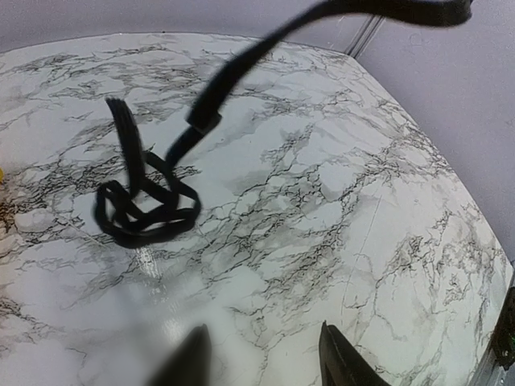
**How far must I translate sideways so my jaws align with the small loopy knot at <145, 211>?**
left 0.101 m

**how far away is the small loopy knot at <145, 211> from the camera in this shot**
about 0.219 m

